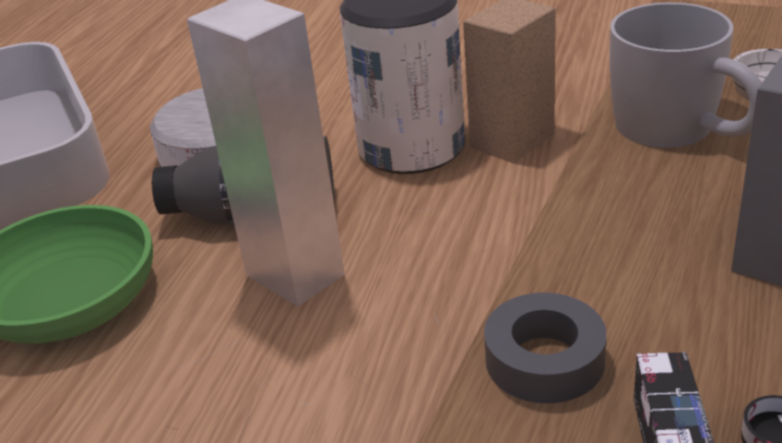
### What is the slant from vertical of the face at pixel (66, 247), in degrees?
48

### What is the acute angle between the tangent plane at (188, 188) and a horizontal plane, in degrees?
63

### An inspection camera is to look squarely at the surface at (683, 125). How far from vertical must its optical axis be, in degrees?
82

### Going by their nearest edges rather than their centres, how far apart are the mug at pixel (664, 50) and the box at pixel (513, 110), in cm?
4

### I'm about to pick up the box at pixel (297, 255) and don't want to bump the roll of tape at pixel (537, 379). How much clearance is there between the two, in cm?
10

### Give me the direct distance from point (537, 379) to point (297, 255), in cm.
15

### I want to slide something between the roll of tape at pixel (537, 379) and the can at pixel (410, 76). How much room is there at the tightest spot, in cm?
16

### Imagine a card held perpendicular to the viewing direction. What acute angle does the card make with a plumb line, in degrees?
35

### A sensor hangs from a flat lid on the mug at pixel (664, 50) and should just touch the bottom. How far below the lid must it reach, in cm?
7

